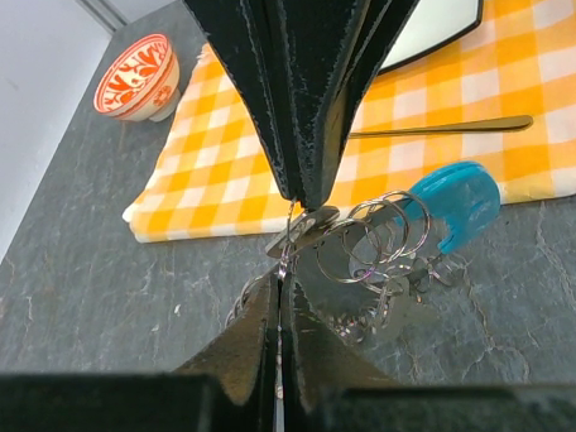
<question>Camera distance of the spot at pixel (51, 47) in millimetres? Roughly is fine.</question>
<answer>Approx. 765 mm.</answer>
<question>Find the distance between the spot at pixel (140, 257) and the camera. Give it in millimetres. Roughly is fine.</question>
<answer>Approx. 475 mm.</answer>
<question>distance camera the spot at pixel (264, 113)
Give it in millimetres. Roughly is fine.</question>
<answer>Approx. 110 mm.</answer>
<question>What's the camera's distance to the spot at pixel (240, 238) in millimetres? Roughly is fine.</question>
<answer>Approx. 414 mm.</answer>
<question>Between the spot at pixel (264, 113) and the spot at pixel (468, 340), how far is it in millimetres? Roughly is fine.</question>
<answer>Approx. 216 mm.</answer>
